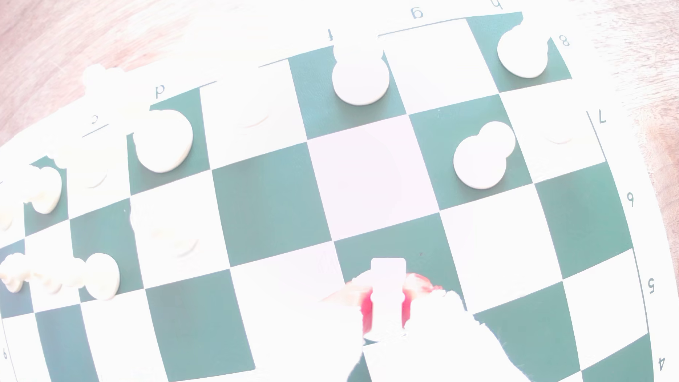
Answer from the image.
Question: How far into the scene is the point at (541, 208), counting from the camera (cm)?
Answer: 15.0

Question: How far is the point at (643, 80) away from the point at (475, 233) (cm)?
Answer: 12.1

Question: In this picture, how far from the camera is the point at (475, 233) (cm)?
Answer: 15.0

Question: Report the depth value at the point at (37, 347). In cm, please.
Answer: 15.0

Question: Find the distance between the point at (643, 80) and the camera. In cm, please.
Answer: 16.1

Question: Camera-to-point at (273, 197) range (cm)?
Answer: 15.9

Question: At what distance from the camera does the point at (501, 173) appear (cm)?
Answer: 15.0

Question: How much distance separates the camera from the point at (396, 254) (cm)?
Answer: 15.0

